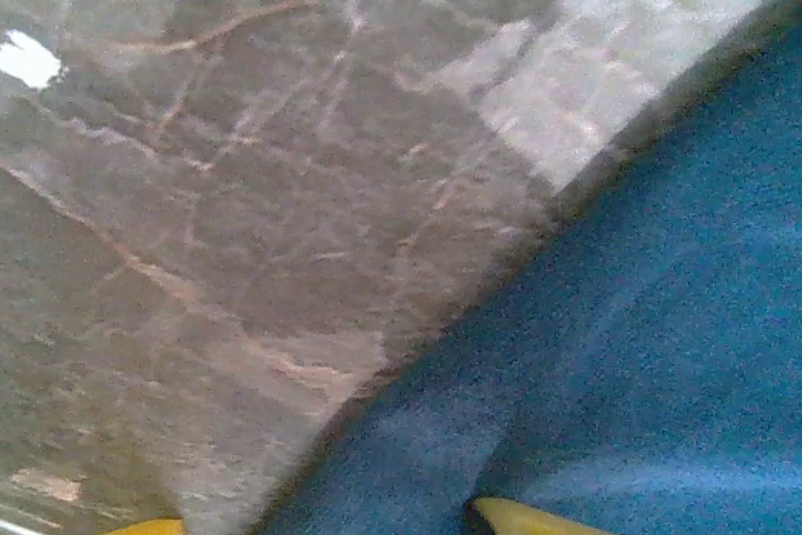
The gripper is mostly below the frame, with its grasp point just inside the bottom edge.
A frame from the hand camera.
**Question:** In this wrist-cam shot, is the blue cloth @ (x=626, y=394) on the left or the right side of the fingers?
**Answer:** From what I can see, right.

